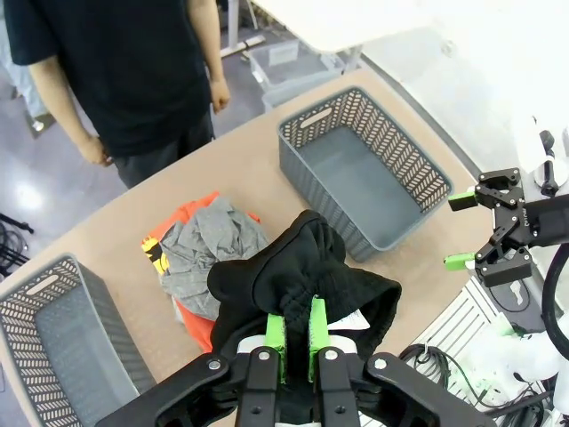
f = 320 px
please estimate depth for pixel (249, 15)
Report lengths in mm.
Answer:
About 2143 mm
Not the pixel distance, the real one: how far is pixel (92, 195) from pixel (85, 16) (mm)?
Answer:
About 1344 mm
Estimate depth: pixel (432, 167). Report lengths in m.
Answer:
About 0.580 m
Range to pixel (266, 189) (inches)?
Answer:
About 26.2 in
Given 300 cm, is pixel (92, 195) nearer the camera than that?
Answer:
Yes
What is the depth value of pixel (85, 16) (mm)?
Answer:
About 411 mm
